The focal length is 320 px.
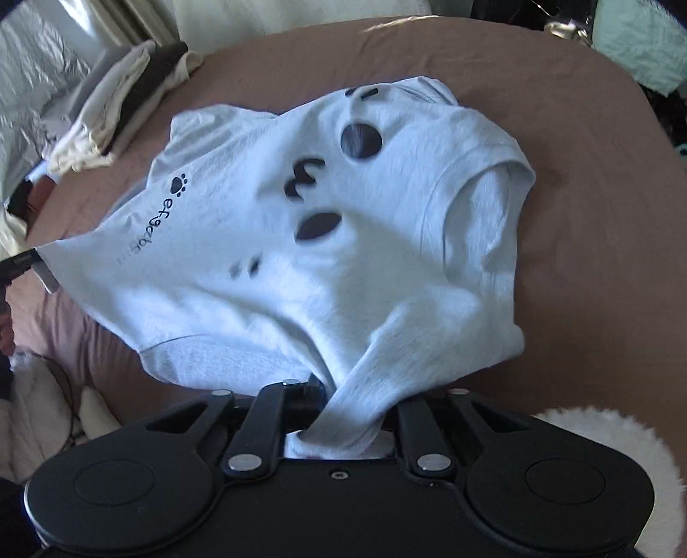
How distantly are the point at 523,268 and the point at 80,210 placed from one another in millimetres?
772

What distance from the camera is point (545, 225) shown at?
0.820 feet

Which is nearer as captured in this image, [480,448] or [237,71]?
[480,448]

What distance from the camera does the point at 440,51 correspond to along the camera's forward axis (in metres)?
0.389

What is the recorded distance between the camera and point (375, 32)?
1.481ft

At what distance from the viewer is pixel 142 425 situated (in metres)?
0.064

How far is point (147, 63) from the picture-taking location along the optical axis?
48.9 cm

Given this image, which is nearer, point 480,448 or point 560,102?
point 480,448

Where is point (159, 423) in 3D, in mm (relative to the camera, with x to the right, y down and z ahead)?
(-47, 32, 70)

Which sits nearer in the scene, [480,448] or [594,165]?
[480,448]

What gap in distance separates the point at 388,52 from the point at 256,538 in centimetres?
59.8

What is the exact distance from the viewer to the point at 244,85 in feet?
1.556

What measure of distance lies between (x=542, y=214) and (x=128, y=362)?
461mm

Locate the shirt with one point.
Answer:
(266, 275)

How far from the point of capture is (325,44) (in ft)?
1.549

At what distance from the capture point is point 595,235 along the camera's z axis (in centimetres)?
23.7

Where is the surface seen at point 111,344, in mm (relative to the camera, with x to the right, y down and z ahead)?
(-278, 55, 316)

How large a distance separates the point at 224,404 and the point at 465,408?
0.066 metres
